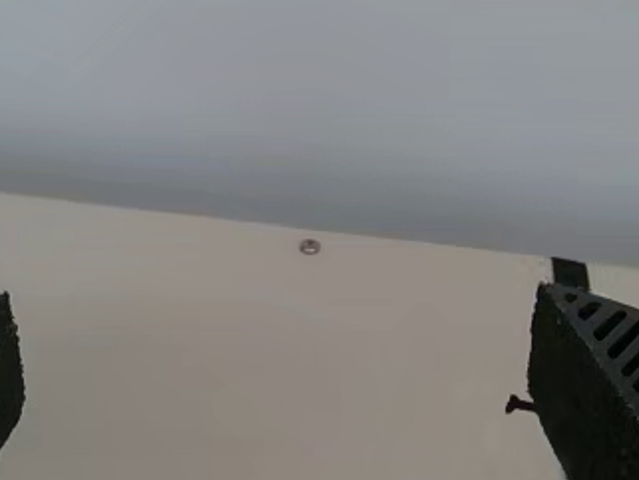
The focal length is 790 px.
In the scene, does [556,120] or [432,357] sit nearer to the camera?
[432,357]

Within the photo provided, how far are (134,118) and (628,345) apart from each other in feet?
1.680

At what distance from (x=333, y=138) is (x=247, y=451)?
0.237 metres

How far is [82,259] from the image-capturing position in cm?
52.2

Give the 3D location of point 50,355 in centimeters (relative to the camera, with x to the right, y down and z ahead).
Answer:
(-16.0, 6.9, 46.1)

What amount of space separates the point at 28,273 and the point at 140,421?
0.473 feet

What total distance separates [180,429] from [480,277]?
22.2 cm

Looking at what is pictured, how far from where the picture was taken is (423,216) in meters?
0.589

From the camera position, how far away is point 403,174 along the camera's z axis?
56.8cm

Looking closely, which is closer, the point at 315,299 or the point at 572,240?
the point at 315,299

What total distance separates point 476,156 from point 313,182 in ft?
0.390

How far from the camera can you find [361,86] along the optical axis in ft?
1.735

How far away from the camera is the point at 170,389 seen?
44.6 centimetres

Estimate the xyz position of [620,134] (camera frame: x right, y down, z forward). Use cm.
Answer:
(19.9, -6.9, 52.4)

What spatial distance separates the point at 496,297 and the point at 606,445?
42.1 centimetres

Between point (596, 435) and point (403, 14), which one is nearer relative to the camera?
point (596, 435)

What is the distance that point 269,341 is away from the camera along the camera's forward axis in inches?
18.69

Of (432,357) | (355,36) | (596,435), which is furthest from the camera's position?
(355,36)

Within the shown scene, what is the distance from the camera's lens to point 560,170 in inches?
21.60

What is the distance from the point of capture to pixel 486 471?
41.2 cm

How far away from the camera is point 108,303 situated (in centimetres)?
49.4

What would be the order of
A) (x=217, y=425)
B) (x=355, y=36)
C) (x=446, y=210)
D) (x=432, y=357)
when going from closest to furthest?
(x=217, y=425) < (x=432, y=357) < (x=355, y=36) < (x=446, y=210)

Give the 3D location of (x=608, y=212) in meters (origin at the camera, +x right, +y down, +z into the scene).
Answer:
(0.207, -0.019, 0.563)
